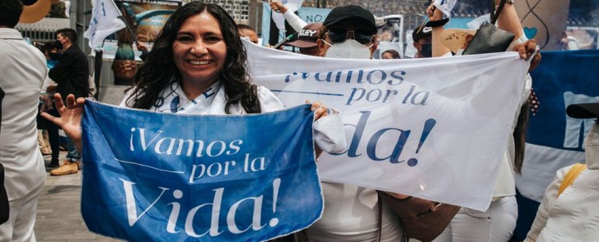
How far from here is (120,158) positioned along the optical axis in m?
2.45

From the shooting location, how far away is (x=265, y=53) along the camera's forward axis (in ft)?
11.5

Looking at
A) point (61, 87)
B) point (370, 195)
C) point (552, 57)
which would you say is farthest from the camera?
point (61, 87)

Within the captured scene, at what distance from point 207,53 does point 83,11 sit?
13664 millimetres

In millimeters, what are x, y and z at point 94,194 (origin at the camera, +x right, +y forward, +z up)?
(-754, 2414, -269)

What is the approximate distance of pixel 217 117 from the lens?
8.02 feet

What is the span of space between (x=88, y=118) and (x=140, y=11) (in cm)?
1425

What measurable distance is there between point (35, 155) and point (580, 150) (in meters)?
3.58

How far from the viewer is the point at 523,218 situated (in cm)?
488

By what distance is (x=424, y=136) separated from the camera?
305 centimetres

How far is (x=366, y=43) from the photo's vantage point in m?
3.42

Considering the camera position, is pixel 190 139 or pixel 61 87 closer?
pixel 190 139

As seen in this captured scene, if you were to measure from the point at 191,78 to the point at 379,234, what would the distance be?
1.03 m

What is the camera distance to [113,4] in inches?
358

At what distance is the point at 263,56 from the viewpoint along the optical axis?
3498mm

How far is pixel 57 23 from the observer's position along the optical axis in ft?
59.6

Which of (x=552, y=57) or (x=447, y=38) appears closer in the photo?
(x=447, y=38)

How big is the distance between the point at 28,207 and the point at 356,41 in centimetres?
195

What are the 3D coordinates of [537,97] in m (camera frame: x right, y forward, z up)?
(1.74, 4.82, 0.17)

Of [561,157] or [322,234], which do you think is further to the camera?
[561,157]

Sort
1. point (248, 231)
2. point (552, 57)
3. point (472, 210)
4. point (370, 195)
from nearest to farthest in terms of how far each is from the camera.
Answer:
point (248, 231) → point (370, 195) → point (472, 210) → point (552, 57)

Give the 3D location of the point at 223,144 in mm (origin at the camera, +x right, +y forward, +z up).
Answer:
(-282, 2445, -89)

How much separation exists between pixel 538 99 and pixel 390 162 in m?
2.25
